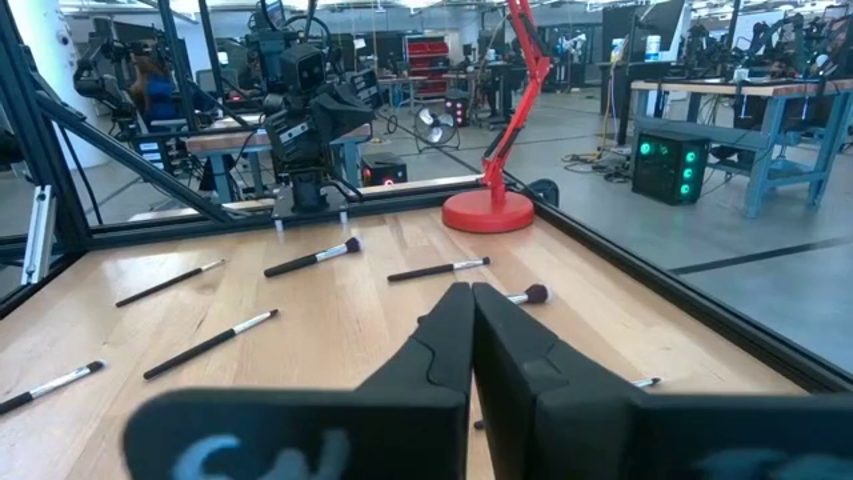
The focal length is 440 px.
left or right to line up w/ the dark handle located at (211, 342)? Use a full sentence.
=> Aligning the TCP with the dark handle located at (211, 342) requires a shift to the left.
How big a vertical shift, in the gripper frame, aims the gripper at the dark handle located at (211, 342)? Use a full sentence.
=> Relative to where the jaws point in the wrist view, the dark handle located at (211, 342) is 19.2 centimeters down.
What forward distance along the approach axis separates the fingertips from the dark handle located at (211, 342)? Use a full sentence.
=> Along the gripper's pointing direction, the dark handle located at (211, 342) lies ahead of the fingertips by 27.6 centimeters.
